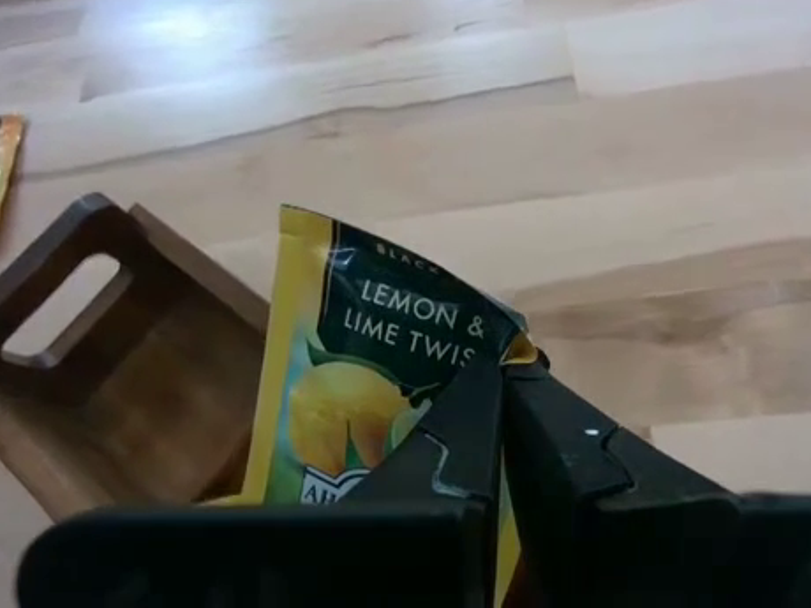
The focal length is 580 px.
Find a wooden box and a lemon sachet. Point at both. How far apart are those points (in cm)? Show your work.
Wooden box: at (106, 353), depth ~ 20.2 cm
Lemon sachet: at (353, 388), depth ~ 11.3 cm
Offset in the image plane ~ 10.3 cm
Depth offset = 20.2 - 11.3 = 8.9 cm
Total distance = sqrt(offset in the image plane**2 + depth offset**2) = sqrt(10.3**2 + 8.9**2) = 13.6 cm
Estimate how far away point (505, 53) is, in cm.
24.9
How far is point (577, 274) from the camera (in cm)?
20.8
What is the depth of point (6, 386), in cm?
17.6
